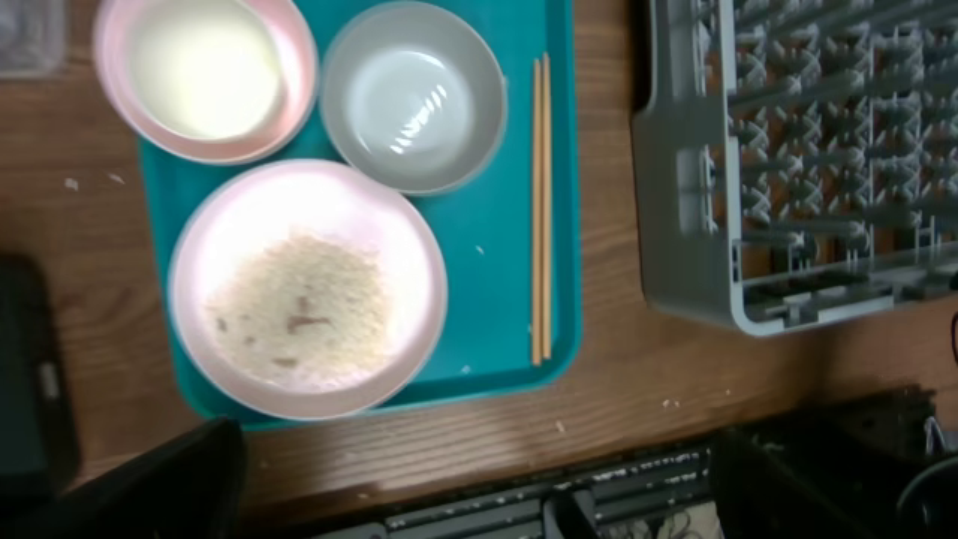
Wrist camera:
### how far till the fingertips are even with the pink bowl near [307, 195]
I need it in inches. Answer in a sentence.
The along-axis distance from the fingertips to the pink bowl near [307, 195] works out to 10.1in.

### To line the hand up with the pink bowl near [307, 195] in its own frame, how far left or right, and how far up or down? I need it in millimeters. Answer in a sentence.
The in-plane displacement from the gripper axis to the pink bowl near [307, 195] amounts to 121mm to the left and 29mm down.

